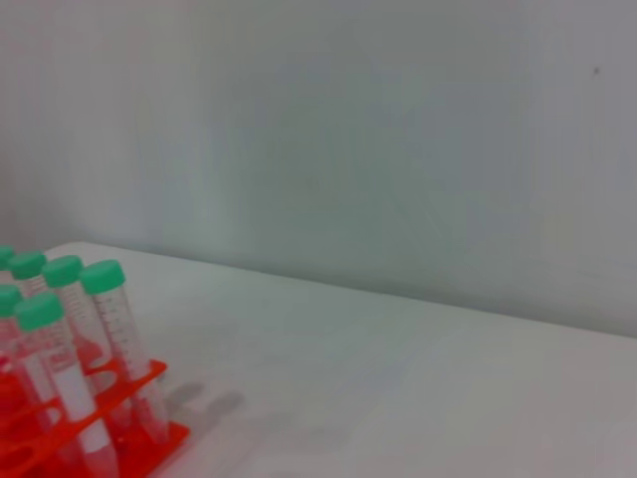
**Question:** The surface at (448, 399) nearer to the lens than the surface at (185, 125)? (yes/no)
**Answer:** Yes.

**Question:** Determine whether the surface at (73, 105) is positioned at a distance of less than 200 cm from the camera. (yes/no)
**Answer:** Yes.

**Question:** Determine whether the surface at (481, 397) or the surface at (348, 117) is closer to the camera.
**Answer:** The surface at (481, 397).

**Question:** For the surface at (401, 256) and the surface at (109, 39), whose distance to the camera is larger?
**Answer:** The surface at (109, 39).

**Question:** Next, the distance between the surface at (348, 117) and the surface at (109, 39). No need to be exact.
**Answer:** 27 cm.

